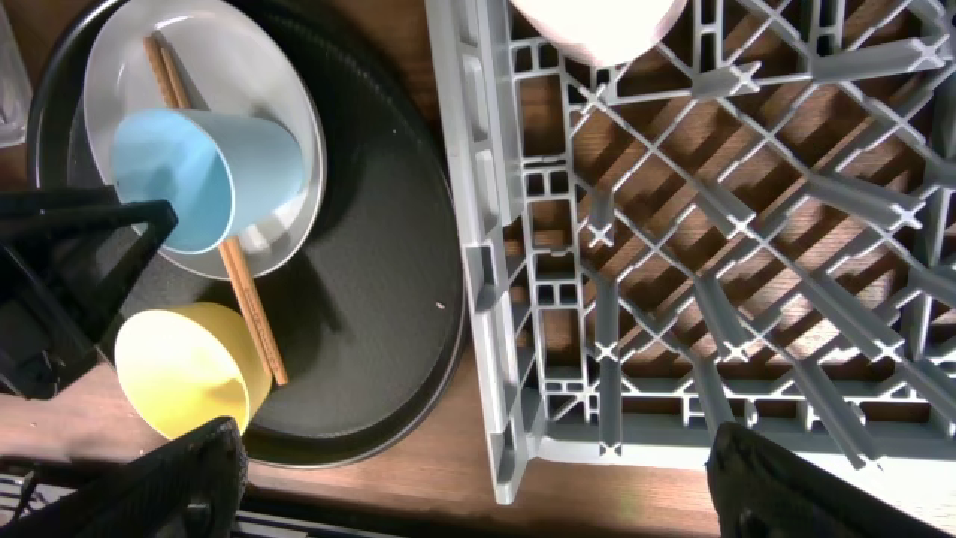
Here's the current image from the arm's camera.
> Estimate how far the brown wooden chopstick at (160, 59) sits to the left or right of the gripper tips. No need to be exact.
Left: 8 inches
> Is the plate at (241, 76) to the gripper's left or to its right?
Left
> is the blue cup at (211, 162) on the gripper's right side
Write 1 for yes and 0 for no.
0
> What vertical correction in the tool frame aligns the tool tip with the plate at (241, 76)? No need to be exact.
Up: 2 inches
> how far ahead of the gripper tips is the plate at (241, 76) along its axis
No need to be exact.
10 inches
